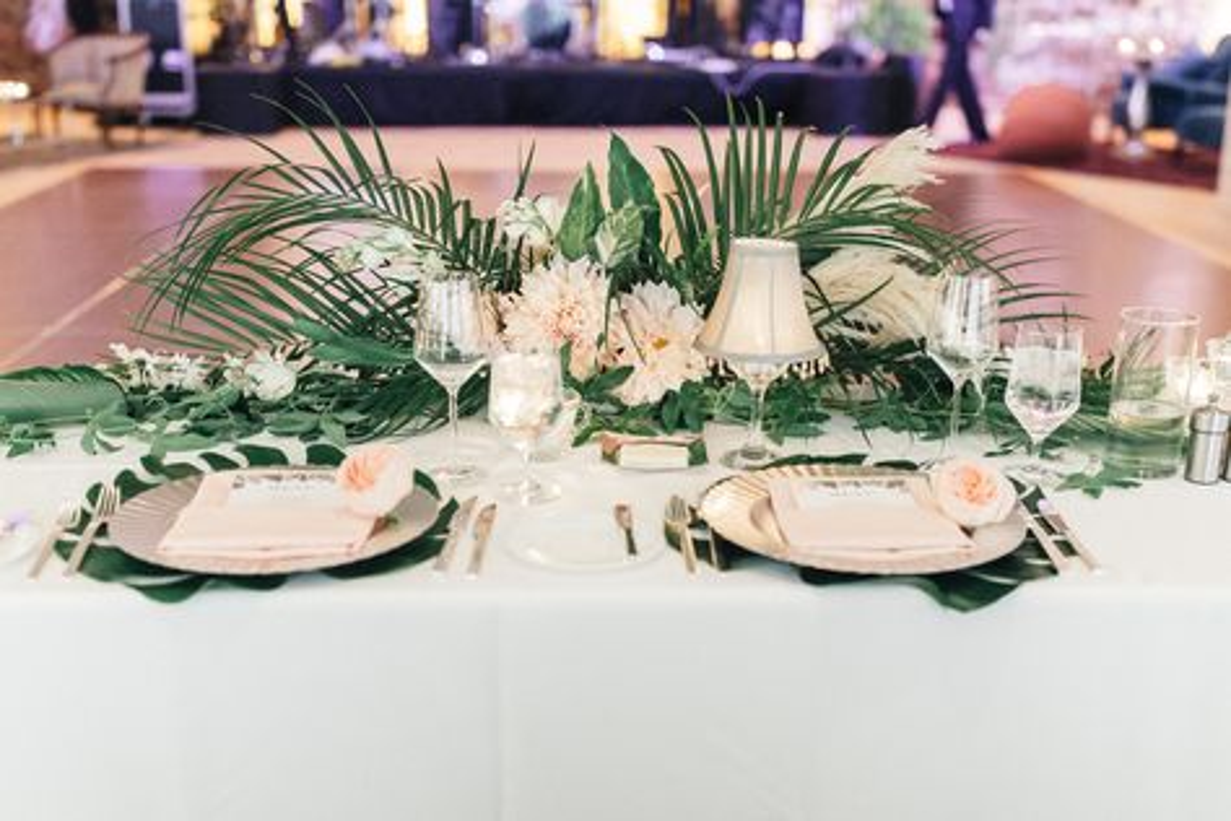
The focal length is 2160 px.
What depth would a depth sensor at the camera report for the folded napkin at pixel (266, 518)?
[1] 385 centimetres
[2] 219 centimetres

2

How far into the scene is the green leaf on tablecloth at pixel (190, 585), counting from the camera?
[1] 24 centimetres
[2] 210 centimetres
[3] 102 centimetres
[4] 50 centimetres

2

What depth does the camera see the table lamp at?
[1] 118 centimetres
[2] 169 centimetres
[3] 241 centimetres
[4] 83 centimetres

3

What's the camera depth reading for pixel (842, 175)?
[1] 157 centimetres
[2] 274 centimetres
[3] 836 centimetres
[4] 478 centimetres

2

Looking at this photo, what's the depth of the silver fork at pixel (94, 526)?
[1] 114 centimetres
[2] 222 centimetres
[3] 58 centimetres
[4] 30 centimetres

2

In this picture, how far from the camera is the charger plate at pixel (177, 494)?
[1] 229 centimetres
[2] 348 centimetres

1

